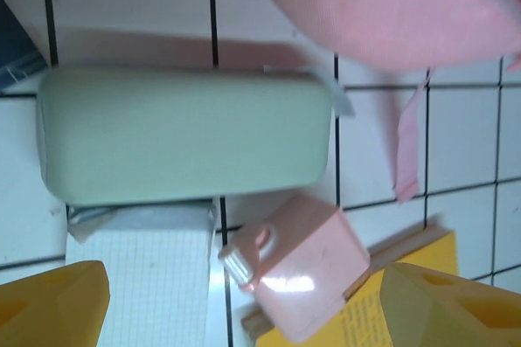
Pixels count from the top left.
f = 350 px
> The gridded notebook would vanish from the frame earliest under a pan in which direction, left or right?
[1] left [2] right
[2]
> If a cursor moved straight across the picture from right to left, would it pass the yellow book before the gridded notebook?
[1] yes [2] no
[1]
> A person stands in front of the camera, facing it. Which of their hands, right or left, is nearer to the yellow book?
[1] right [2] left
[2]
